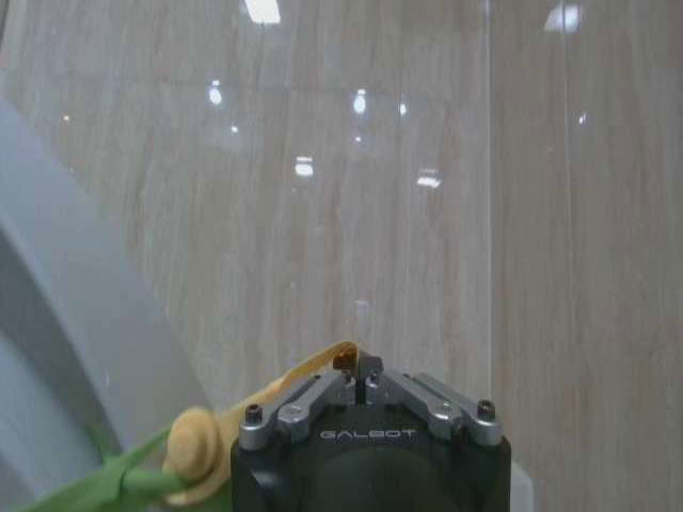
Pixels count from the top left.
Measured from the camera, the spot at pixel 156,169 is twenty-eight inches away.
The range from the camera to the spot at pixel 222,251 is twenty-seven inches.
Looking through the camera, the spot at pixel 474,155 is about twenty-seven inches away.
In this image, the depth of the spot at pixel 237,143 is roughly twenty-eight inches.
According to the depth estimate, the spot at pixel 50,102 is twenty-nine inches from the camera.
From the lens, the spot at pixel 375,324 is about twenty-six inches away.
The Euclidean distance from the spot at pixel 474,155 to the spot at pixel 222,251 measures twenty-one inches.
